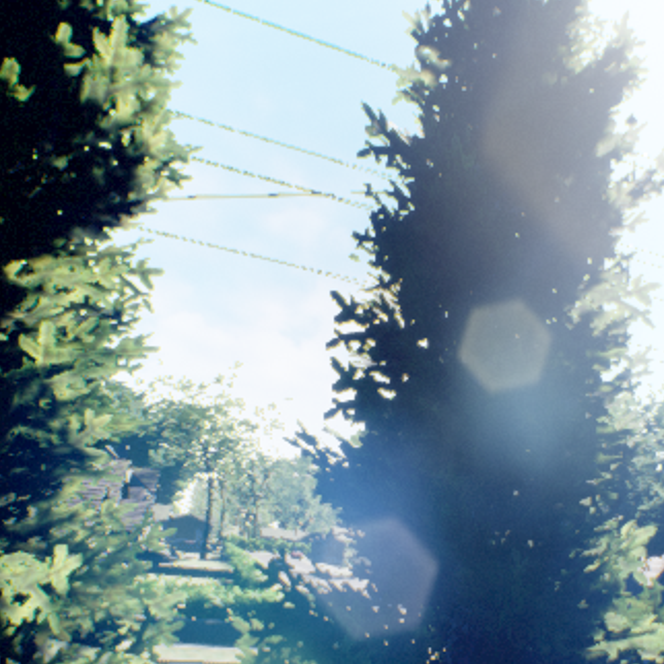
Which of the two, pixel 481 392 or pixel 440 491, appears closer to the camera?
pixel 440 491

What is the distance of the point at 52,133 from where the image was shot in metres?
7.85

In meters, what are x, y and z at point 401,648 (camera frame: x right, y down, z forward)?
(0.67, 3.07, 5.97)

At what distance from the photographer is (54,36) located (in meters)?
7.83

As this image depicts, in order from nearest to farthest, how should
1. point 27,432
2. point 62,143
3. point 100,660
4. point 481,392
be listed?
1. point 100,660
2. point 27,432
3. point 62,143
4. point 481,392

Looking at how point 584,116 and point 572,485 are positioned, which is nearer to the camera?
point 572,485

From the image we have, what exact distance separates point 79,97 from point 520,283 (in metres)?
4.50

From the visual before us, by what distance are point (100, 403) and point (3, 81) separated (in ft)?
9.51

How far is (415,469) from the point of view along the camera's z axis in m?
7.05

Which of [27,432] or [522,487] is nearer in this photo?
[27,432]

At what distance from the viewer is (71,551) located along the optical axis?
248 inches

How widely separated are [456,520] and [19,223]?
515 centimetres

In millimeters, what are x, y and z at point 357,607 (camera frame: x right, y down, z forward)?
(229, 2382, 5430)

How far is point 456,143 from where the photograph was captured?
714 centimetres

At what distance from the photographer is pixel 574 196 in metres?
7.35

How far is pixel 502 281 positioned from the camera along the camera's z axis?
8.30 m

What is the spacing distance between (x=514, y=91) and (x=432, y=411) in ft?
13.5

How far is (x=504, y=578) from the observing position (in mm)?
5441

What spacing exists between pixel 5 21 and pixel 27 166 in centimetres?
125

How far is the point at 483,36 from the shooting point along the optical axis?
8243mm

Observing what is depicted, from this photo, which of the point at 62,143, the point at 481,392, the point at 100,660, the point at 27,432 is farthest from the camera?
the point at 481,392

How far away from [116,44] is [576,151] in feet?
15.7

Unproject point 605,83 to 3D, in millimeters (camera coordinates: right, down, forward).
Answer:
(3520, -3095, 8523)
